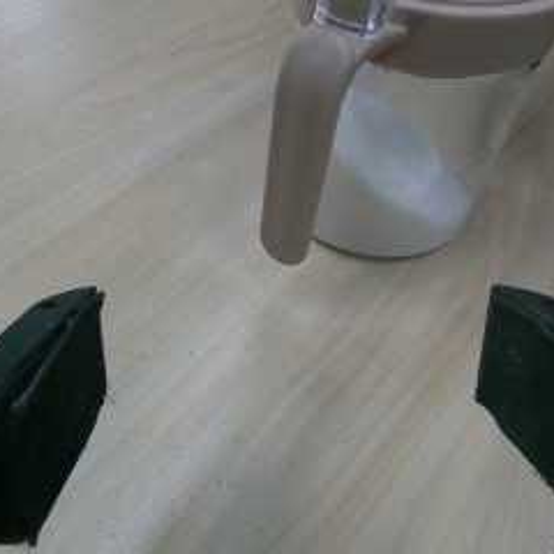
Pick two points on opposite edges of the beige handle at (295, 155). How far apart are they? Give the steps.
Physical span: about 6.0 cm
Opposite edges: (261, 230), (350, 35)
Apparent span = sqrt((350 - 261)^2 + (230 - 35)^2) = 214 px
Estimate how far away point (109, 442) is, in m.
0.145
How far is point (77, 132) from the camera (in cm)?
23.7
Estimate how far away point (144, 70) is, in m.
0.276
